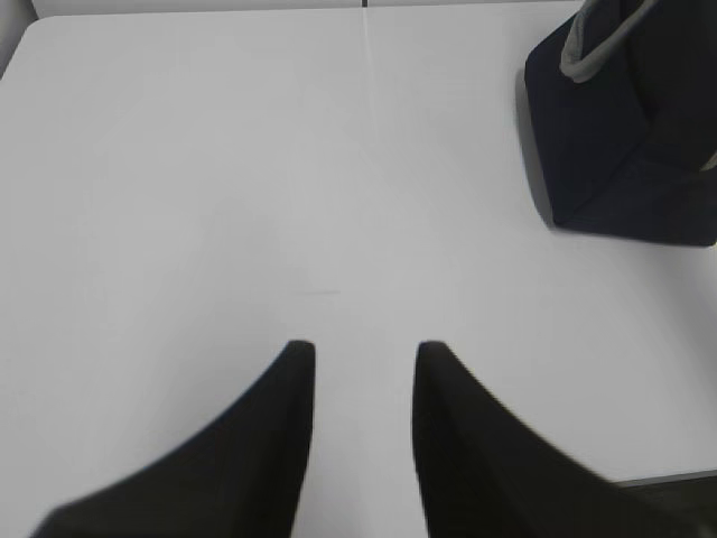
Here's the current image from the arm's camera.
Query: How far do the arm's fingertips sit from the bag @ (621, 83)? Measure in centimetres. No need to be exact.
Result: 39
Query: Which way and how far, on each of its three axes, should the hand travel to reach the grey strap handle @ (578, 67)? Measure in centimetres. No need to be exact.
Result: 18 right; 5 up; 38 forward
